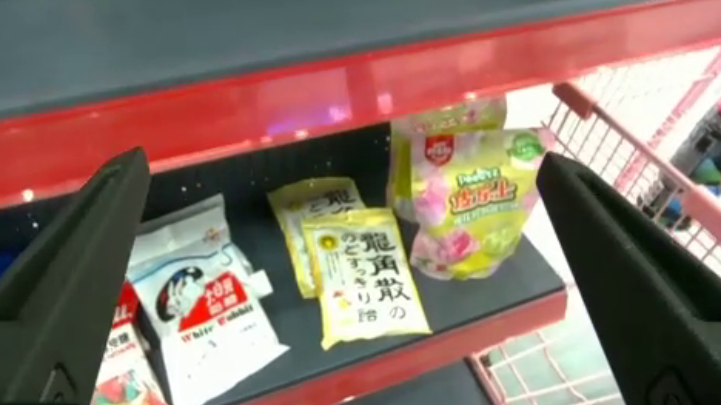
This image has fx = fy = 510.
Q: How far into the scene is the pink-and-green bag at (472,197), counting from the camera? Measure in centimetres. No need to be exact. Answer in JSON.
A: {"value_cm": 61}
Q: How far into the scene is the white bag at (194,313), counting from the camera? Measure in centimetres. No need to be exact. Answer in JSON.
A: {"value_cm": 57}
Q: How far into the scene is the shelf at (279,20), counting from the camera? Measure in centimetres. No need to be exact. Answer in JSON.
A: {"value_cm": 30}
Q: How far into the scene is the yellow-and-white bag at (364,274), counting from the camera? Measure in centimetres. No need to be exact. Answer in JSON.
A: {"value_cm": 64}
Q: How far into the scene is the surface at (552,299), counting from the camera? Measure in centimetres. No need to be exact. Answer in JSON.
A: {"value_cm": 69}
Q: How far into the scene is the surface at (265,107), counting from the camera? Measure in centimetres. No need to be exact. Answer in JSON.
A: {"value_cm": 27}
